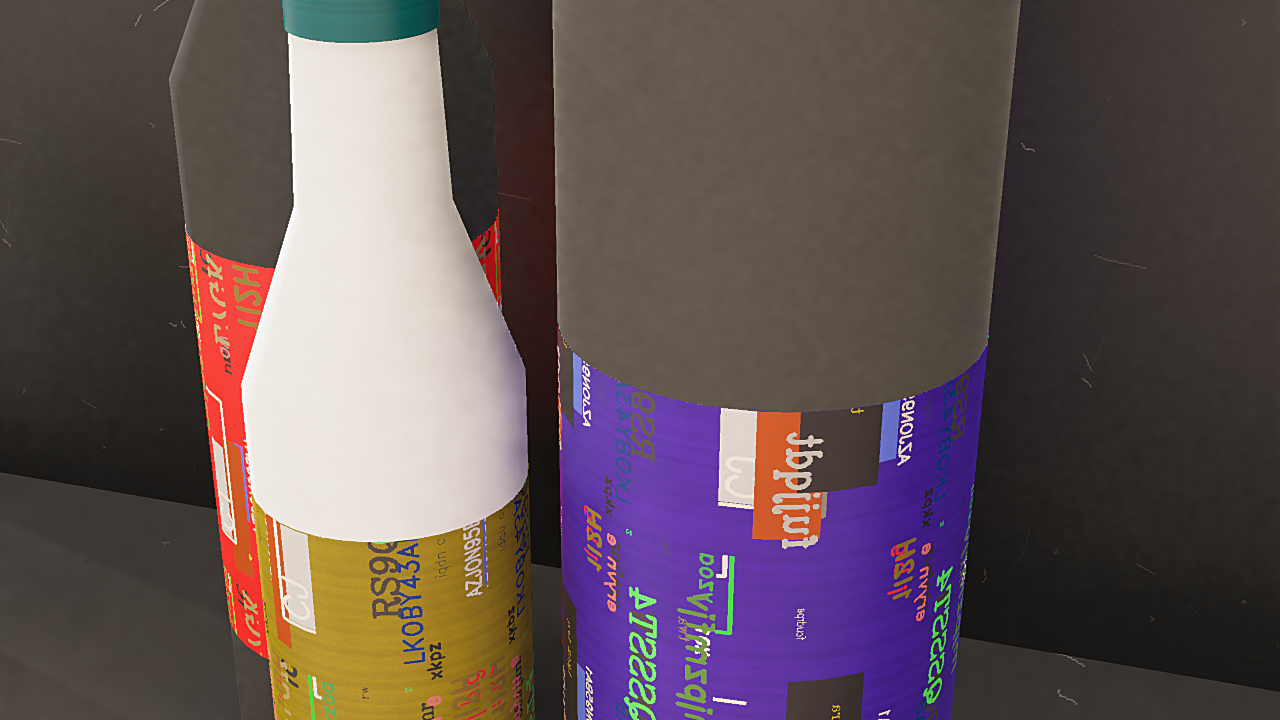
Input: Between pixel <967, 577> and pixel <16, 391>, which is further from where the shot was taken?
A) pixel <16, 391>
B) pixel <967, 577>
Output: A
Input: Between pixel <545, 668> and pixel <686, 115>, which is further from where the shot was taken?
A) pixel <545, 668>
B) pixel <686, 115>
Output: A
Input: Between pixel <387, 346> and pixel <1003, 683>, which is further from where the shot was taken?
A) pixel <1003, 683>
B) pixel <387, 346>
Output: A
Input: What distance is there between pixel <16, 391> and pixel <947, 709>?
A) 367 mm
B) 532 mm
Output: A
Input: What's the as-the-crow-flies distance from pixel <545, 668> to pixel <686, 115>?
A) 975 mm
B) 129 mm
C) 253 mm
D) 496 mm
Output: C
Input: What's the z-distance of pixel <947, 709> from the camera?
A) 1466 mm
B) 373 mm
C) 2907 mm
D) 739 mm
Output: B
